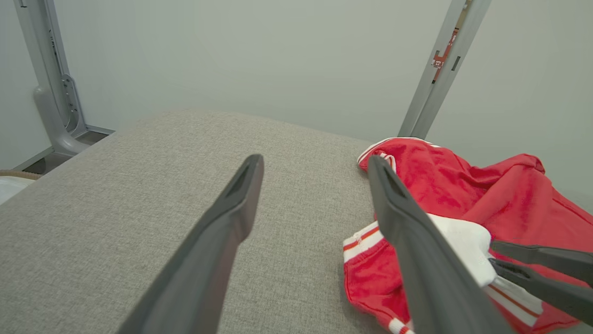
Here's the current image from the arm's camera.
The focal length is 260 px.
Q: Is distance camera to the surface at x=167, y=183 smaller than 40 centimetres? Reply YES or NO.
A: YES
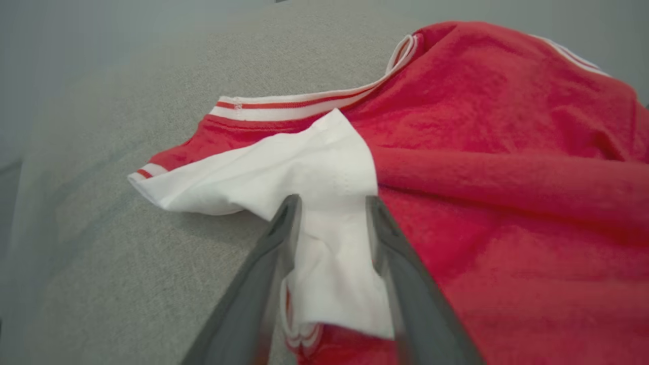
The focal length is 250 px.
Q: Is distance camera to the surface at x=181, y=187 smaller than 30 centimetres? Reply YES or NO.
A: YES
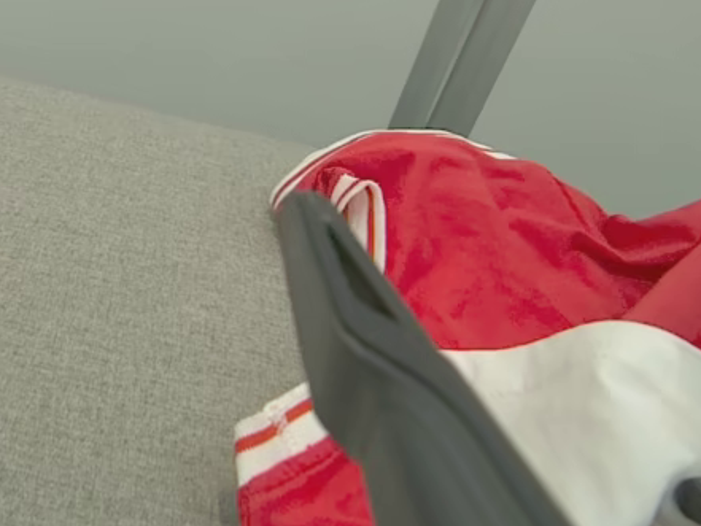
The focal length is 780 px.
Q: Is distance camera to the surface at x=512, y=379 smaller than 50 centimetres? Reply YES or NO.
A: YES
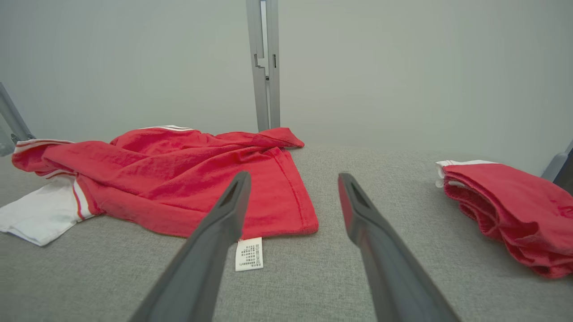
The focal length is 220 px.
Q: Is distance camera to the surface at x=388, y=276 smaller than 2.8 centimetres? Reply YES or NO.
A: NO
